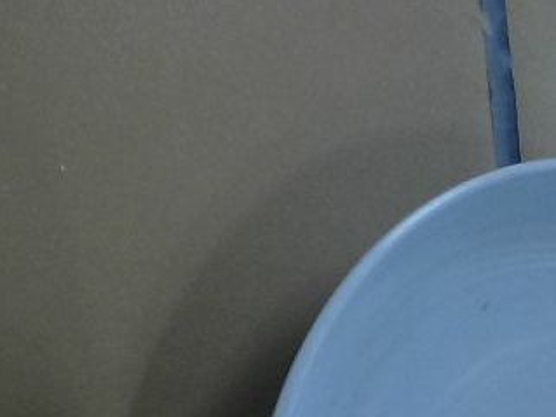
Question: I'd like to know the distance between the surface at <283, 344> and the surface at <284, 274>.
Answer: 0.017 meters

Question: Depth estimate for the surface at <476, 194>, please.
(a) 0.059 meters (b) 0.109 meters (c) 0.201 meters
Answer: (c)

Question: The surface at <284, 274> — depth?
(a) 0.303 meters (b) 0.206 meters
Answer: (b)

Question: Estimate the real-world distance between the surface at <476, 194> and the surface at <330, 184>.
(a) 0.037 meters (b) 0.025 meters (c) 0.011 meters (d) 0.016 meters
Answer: (a)

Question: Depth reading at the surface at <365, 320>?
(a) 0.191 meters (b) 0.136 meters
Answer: (a)

